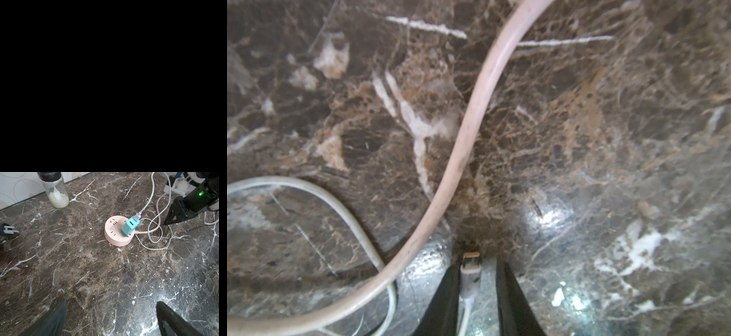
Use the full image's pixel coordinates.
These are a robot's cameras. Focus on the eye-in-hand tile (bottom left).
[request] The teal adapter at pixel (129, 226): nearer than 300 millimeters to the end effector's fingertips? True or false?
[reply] True.
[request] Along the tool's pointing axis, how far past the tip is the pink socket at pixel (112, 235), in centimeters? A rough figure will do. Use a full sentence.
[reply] Moving straight along its axis, the tool tip reaches the level of the pink socket at pixel (112, 235) after 22 centimeters.
